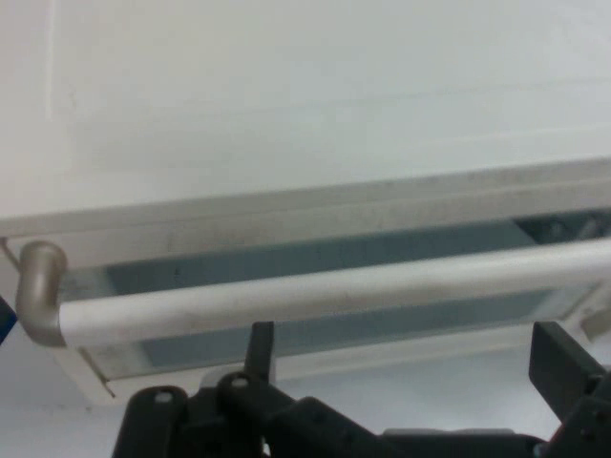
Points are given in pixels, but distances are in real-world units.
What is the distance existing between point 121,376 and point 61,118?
9.72 inches

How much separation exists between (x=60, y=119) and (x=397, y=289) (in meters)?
0.197

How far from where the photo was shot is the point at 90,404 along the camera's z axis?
52.8 cm

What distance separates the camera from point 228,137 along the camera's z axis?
0.307 meters

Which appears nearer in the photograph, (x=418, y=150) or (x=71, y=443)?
(x=418, y=150)

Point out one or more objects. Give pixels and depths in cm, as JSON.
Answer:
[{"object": "handle", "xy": [315, 294], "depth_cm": 28.1}]

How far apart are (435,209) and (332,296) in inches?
3.37

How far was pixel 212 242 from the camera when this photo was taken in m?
0.314

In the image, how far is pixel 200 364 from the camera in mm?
479

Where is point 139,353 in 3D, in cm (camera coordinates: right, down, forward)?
(-12.8, 9.7, 44.9)

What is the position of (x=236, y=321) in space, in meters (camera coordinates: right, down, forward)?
(-0.034, 0.046, 0.283)

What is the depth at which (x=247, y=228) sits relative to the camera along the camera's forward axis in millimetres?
310

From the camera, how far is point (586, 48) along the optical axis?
0.365 meters

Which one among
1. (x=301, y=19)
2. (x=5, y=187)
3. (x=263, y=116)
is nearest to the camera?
(x=5, y=187)

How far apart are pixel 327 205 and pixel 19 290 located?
15.6cm

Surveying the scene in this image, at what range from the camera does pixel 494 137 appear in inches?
12.51

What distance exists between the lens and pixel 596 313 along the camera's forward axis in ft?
1.709

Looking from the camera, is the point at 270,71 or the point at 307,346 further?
the point at 307,346
